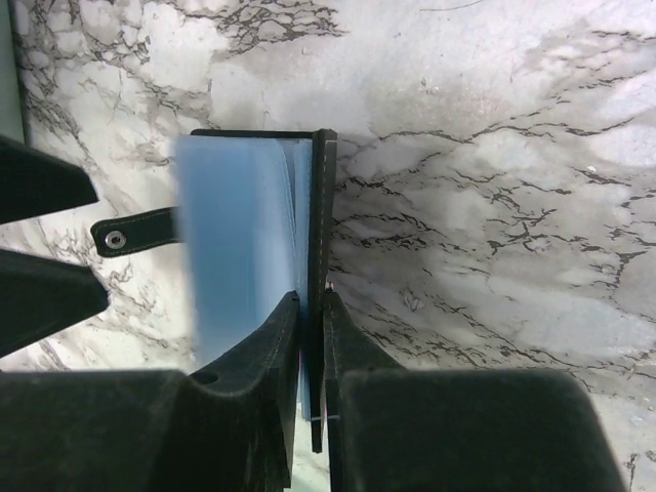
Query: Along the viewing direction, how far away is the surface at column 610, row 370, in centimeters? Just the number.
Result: 14.3
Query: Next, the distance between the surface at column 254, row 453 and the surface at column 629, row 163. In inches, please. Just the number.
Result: 5.5
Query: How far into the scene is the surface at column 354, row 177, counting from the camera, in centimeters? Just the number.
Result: 17.7
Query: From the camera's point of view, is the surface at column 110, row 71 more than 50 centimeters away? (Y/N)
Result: N
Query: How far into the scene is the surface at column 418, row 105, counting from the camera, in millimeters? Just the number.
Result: 156
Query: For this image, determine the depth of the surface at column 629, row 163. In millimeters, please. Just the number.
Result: 128
